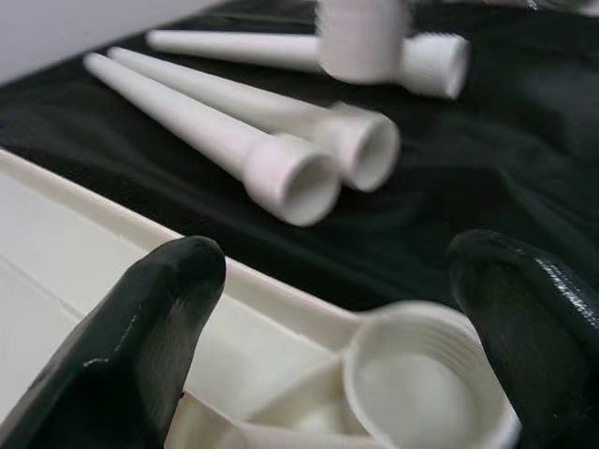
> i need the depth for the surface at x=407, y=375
Approx. 12.8 cm
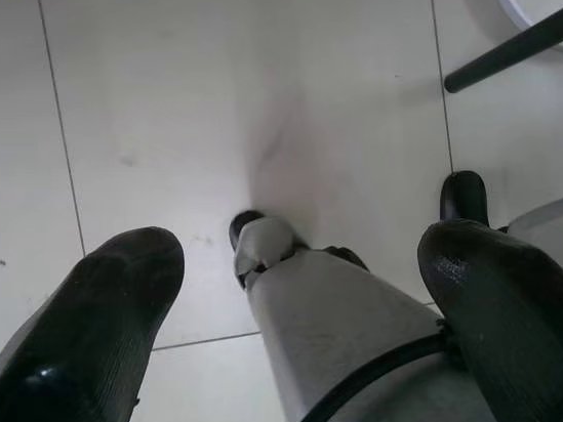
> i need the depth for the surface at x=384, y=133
Approx. 65.2 cm
